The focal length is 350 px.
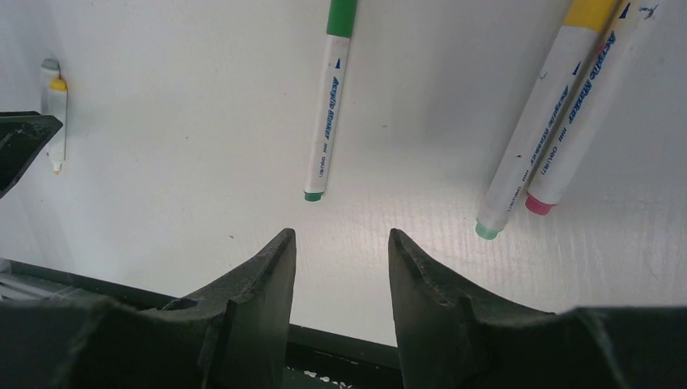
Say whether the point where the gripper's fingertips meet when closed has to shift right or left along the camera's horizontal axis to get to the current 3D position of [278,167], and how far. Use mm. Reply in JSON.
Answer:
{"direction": "left", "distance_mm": 42}

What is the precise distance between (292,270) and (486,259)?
9.8 centimetres

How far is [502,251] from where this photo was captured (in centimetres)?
16.9

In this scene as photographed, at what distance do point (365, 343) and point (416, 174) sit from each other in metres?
0.13

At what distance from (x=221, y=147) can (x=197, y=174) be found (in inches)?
1.50

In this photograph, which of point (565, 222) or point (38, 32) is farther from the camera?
point (38, 32)

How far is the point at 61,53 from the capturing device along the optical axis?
31.3cm

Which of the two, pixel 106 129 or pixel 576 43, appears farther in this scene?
pixel 106 129

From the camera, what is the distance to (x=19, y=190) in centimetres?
46.3

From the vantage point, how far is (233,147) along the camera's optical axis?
0.783 feet

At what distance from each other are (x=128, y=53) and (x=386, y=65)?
0.21m

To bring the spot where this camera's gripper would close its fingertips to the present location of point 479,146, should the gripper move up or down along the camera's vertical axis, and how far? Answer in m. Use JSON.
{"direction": "up", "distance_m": 0.039}

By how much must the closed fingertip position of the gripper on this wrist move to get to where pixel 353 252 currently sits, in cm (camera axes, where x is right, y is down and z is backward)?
(0.6, 1.8, -6.5)

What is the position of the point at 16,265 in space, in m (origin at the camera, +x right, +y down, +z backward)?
(-0.536, 0.115, -0.563)

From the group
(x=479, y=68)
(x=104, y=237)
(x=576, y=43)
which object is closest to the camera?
(x=576, y=43)

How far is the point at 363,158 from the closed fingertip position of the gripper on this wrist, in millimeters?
57

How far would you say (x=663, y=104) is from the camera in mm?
124

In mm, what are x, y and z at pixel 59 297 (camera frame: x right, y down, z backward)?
(-408, 147, -491)

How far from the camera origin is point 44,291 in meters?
0.51

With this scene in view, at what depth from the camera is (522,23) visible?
0.452 feet

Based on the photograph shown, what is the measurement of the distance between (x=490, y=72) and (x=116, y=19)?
0.896ft

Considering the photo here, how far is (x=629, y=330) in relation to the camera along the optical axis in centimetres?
3.3

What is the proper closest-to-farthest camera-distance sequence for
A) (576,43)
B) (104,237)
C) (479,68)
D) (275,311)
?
(275,311), (576,43), (479,68), (104,237)

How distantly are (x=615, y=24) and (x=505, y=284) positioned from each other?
117mm

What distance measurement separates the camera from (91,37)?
283 millimetres

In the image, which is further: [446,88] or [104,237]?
[104,237]

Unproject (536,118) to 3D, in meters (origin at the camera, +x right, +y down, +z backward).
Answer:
(0.075, -0.030, -0.137)
